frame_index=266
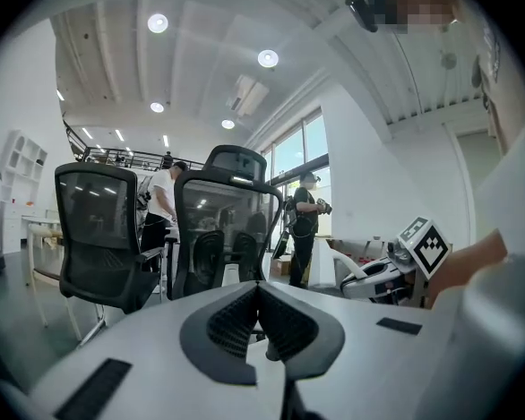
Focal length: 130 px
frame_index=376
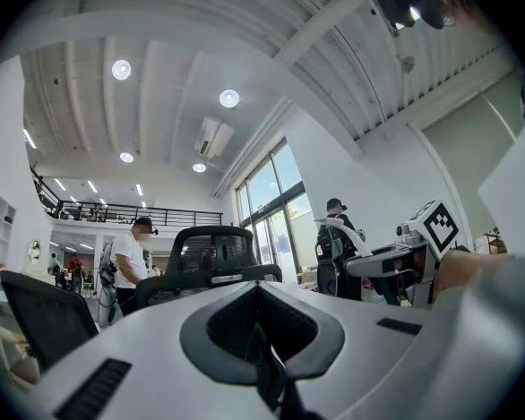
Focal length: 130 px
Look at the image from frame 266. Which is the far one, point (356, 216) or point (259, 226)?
point (356, 216)
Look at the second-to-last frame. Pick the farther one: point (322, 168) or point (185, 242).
point (322, 168)
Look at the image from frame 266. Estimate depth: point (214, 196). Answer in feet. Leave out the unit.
1.8
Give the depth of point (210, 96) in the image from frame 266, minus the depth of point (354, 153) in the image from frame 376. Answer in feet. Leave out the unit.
6.6
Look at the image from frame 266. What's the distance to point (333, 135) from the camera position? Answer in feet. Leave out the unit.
8.9
